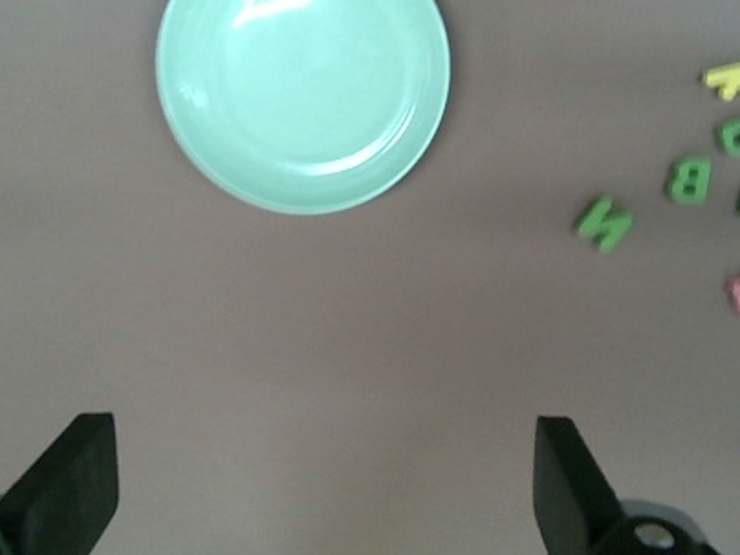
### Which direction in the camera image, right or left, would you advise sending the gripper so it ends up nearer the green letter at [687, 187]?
right

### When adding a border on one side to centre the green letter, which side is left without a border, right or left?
left

